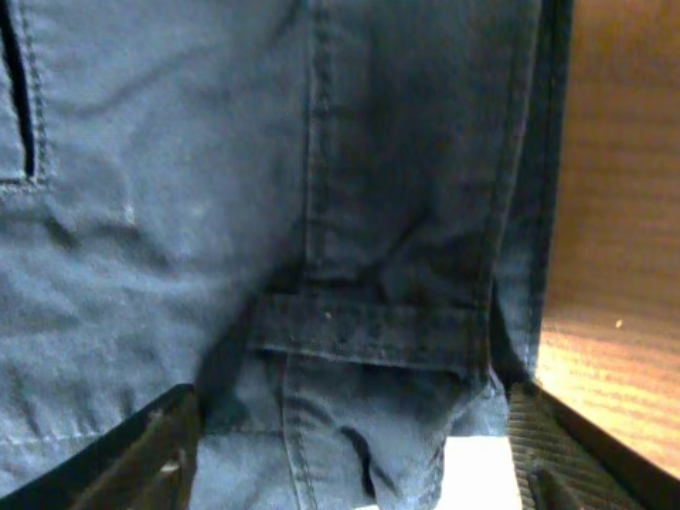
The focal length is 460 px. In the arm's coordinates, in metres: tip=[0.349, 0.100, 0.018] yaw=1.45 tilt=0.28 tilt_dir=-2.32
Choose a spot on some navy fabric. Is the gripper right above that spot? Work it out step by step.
Navy fabric: at (210, 177)
Spot straight below the gripper: (350, 417)
Error right in the picture ≈ -0.032 m
Error up in the picture ≈ 0.048 m
Picture right, in the arm's axes = (cos(yaw), sin(yaw)) = (cos(1.45), sin(1.45)) = (0.121, 0.993)
Picture up, in the arm's axes = (-sin(yaw), cos(yaw)) = (-0.993, 0.121)
Move = error right × picture right + error up × picture up = -0.032 × (0.121, 0.993) + 0.048 × (-0.993, 0.121) = (-0.052, -0.026) m
New position = tip + move = (0.349, 0.100) + (-0.052, -0.026) = (0.297, 0.074) m
Length of the move = √((-0.052)² + (-0.026)²) = 0.058 m
Lined up (within 0.02 m)? 0.058 ≥ 0.02, so no
